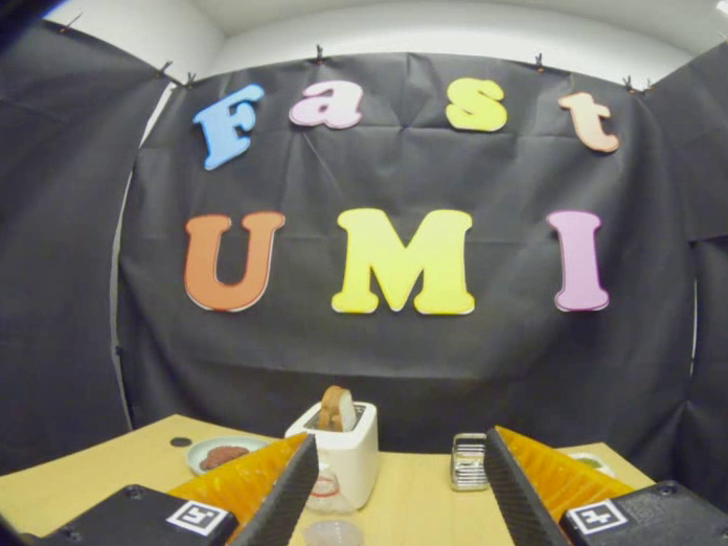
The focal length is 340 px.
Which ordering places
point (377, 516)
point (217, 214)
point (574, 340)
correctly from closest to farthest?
point (377, 516), point (574, 340), point (217, 214)

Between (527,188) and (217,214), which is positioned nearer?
(527,188)

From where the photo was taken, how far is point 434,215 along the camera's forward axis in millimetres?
837

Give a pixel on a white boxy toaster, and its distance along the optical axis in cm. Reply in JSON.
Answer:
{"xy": [347, 448], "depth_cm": 40.7}

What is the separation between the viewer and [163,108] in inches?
44.43

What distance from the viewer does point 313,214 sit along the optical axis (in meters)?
0.897

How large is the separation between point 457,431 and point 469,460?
9.04 inches

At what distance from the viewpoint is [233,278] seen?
2.959 ft

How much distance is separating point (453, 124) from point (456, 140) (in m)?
0.072

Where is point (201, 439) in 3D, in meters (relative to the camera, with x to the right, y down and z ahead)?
(-0.392, 0.426, 0.641)

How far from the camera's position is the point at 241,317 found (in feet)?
2.843

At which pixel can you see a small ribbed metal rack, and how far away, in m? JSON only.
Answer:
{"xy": [469, 461], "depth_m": 0.489}

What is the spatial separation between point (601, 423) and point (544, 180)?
769 mm

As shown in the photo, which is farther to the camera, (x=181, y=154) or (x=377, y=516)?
(x=181, y=154)

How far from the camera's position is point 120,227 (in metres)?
1.009

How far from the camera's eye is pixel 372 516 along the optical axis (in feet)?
1.244

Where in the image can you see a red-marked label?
[324,488]

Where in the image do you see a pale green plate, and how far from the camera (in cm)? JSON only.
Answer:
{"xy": [213, 449], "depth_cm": 58.2}

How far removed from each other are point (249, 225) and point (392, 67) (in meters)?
0.782

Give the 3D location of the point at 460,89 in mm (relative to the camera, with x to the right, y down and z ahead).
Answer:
(288, -692, 929)

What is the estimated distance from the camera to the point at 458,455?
1.664ft
